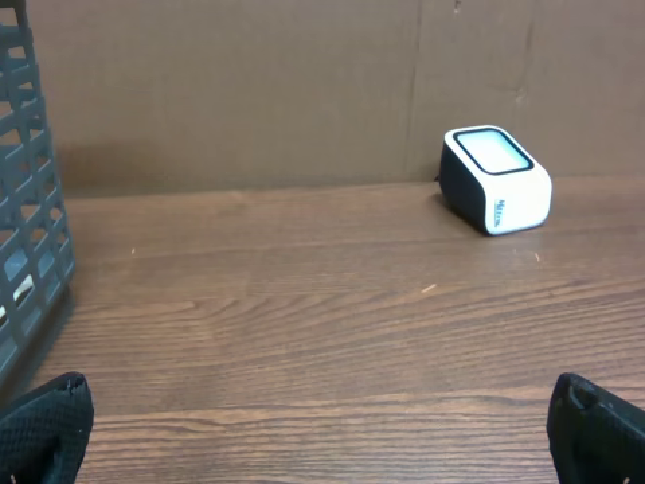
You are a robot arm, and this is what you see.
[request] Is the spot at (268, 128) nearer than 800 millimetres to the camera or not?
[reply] yes
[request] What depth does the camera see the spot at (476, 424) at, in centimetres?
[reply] The spot at (476, 424) is at a depth of 28.3 centimetres.
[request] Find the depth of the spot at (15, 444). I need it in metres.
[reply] The camera sees the spot at (15, 444) at a depth of 0.070 metres.
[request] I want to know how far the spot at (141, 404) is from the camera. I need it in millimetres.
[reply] The spot at (141, 404) appears at a camera distance of 299 millimetres.
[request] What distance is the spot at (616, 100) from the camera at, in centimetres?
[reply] Looking through the camera, the spot at (616, 100) is about 59.9 centimetres away.
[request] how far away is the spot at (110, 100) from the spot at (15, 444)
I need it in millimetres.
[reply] The actual distance between the spot at (15, 444) and the spot at (110, 100) is close to 598 millimetres.
